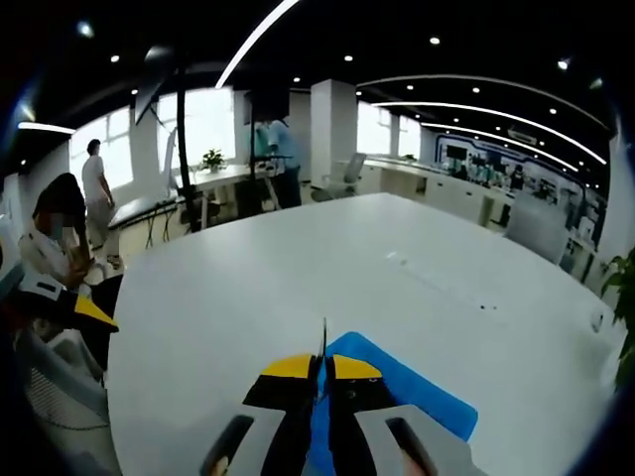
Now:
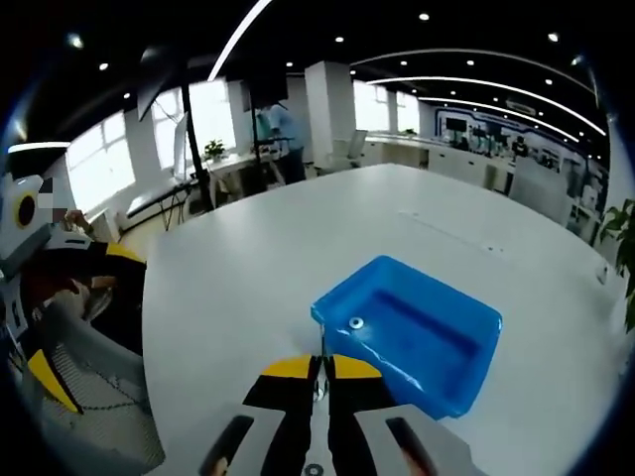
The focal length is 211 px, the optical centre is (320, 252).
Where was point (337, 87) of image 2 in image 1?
[342, 107]
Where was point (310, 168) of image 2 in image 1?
[306, 186]
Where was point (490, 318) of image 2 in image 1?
[464, 411]
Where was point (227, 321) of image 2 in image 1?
[188, 374]
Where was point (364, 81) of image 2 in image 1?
[369, 103]
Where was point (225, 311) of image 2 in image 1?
[188, 362]
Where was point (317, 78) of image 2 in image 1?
[322, 96]
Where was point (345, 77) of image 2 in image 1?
[351, 98]
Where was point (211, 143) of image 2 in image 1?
[210, 152]
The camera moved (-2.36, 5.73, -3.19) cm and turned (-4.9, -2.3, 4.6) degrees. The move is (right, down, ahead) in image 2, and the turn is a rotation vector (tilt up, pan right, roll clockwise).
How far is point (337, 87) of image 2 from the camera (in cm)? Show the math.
Same point in image 1: (342, 107)
Lens distortion: too large to triangulate
Estimated depth ~ 262.7 cm
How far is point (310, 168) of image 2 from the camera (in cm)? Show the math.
Same point in image 1: (306, 186)
Lens distortion: small
With the camera's turn undone = (306, 186) rotated by (4.9, 2.3, -4.6) degrees = (308, 167)
Shift in x = 308 - 310 = -2 px, too small to triangulate
Estimated depth ~ 394.3 cm
